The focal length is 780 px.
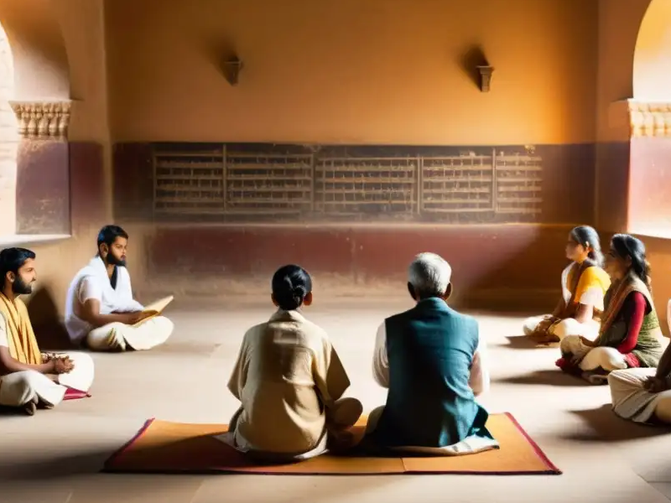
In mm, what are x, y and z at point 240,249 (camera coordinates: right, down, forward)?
(-1090, -25, 8930)

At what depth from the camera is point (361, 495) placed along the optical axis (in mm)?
3208

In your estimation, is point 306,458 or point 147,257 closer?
point 306,458

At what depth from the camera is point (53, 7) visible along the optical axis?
7419mm

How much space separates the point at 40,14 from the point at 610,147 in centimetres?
596

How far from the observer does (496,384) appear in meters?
5.20

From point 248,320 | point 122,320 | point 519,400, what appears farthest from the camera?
point 248,320

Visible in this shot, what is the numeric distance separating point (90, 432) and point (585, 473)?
98.9 inches

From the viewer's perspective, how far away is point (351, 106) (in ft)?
29.1

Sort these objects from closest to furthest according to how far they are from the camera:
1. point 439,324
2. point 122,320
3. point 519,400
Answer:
point 439,324
point 519,400
point 122,320

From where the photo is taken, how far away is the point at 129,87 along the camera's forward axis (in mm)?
8889

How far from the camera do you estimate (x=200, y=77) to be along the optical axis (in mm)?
8869

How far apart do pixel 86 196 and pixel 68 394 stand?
391cm

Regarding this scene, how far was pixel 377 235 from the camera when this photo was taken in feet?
29.2

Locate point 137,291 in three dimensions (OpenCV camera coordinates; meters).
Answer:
(-2.27, 0.46, 8.97)

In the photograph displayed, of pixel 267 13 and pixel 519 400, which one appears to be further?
pixel 267 13

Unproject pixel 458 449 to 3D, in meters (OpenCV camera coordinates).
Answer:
(0.58, 0.93, 3.62)

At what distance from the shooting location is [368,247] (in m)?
8.91

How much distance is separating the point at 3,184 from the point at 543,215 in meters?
7.32

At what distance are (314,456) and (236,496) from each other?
1.76ft

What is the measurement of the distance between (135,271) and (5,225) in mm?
3090

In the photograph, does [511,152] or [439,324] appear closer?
[439,324]

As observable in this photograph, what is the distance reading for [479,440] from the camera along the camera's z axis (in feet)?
12.2
